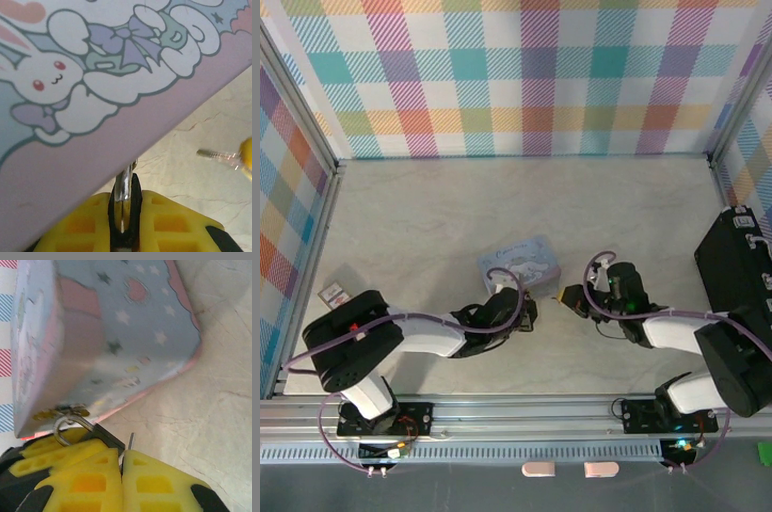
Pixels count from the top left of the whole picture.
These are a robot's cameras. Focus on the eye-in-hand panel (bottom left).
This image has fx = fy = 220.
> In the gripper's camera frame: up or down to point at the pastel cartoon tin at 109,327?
up
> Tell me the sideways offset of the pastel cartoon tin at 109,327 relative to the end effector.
left: 0.2 in
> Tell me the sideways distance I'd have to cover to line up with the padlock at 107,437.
left: 0.4 in
